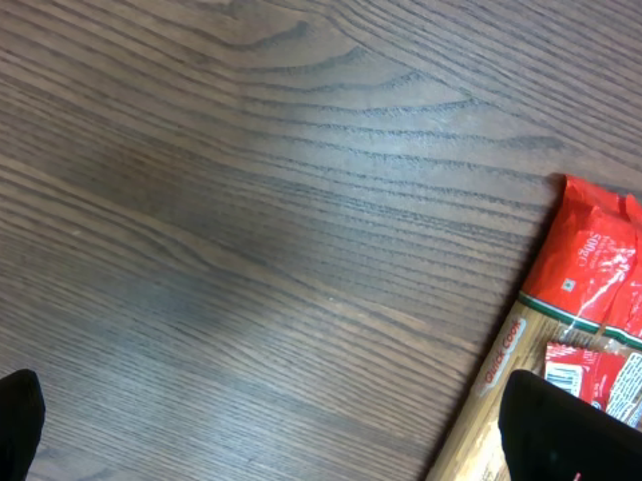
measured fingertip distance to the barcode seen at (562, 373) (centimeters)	19.2
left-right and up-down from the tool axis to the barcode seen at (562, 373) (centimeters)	right 14.8 and down 8.0
